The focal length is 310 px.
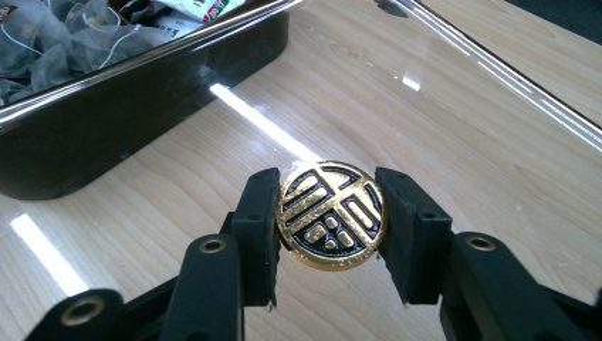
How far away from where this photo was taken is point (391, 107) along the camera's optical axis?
0.816 ft

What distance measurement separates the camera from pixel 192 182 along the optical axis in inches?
8.19

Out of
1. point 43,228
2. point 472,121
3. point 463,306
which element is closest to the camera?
point 463,306

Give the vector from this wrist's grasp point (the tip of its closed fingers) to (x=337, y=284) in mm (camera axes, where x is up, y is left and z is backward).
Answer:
(-61, -13, -70)

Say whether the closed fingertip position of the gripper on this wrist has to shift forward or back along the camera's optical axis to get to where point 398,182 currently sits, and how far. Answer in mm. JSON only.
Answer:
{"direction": "back", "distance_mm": 23}

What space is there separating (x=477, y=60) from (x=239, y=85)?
216 millimetres

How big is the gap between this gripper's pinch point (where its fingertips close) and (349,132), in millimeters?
130

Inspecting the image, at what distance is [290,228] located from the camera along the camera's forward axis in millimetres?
85

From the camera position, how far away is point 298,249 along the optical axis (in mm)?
83

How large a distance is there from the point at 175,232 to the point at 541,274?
23.0cm

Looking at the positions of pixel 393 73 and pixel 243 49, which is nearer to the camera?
pixel 243 49

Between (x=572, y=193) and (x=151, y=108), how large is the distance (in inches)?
11.74

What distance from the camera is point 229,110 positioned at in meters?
0.238

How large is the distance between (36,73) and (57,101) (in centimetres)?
4.8

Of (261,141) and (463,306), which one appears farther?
(261,141)

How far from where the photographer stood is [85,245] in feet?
0.608

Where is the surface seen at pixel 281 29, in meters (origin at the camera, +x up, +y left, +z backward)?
(0.113, 0.015, -0.247)

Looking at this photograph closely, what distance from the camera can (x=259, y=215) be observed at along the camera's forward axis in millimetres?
73

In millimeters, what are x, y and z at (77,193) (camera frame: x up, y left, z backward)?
(-15, 145, -200)

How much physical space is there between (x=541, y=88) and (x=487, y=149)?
0.312ft

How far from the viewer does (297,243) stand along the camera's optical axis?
3.29 inches

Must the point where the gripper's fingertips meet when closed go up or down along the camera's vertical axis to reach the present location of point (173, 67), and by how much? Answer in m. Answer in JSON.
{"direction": "up", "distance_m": 0.071}

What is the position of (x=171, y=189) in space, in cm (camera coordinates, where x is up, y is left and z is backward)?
(-1.3, 8.6, -20.5)

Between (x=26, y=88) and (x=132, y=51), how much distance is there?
63mm

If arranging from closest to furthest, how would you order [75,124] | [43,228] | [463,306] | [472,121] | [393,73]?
[463,306], [75,124], [43,228], [472,121], [393,73]

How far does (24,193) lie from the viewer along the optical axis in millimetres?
187

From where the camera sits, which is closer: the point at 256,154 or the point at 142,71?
the point at 142,71
